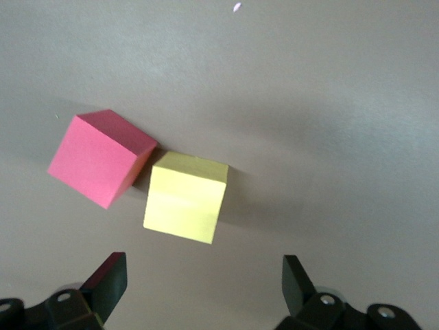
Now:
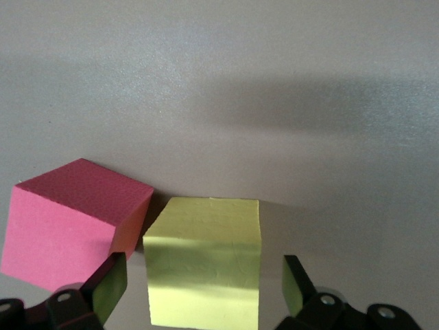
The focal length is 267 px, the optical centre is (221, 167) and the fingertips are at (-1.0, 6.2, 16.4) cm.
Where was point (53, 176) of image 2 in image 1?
[93, 115]
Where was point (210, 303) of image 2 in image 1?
[186, 217]
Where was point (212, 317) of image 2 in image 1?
[184, 227]
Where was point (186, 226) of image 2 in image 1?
[180, 167]
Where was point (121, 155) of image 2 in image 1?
[139, 113]
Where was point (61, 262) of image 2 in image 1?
[93, 173]
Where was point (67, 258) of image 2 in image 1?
[98, 171]
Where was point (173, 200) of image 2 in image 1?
[171, 152]
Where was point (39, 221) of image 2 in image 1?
[85, 142]
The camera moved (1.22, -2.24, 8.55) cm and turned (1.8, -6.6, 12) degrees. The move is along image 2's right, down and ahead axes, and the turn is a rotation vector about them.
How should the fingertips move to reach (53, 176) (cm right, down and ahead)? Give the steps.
Match in image 1: (93, 115)
Lens distortion: small
With the camera's turn undone = (93, 115) rotated by (-1.8, 6.6, -12) degrees = (123, 149)
Shift in x = 123 − 53 = 70 px
Pixels from centre = 123 − 221 = -98 px
Depth = (focal length × move right − pixels from centre × move ahead) / shift = (267 × 1.22 − (-98) × 8.55) / 70 = (325.74 − (-837.9)) / 70 = 1163.64 / 70 = 16.6 cm
Right of the camera ≈ -10.6 cm
Down from the camera ≈ 0.5 cm
Offset = (right, down, depth) − fingertips = (-10.6, 0.5, 16.6) − (-1.0, 6.2, 16.4) = (-9.6, -5.7, 0.2) cm
Between the fingers? no
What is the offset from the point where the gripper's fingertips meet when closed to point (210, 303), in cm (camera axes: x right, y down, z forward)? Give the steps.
Match in image 1: (186, 217)
Lens distortion: small
With the camera's turn undone = (186, 217) rotated by (-1.8, 6.6, -12) degrees = (229, 228)
Shift in y = 228 − 303 = -75 px
Pixels from centre = 228 − 167 = 61 px
Depth = (focal length × move down − pixels from centre × move ahead) / shift = (267 × (-2.24) − 61 × 8.55) / (-75) = (-598.08 − 521.55) / (-75) = -1119.63 / (-75) = 14.9 cm
Right of the camera = (x − centre x) × depth / focal length = (210 − 221) × 14.9 / 267 = -0.6 cm
Down from the camera = (y − centre y) × depth / focal length = (303 − 167) × 14.9 / 267 = 7.6 cm
Offset = (right, down, depth) − fingertips = (-0.6, 7.6, 14.9) − (-1.0, 6.2, 16.4) = (0.4, 1.4, -1.5) cm
Between the fingers? maybe
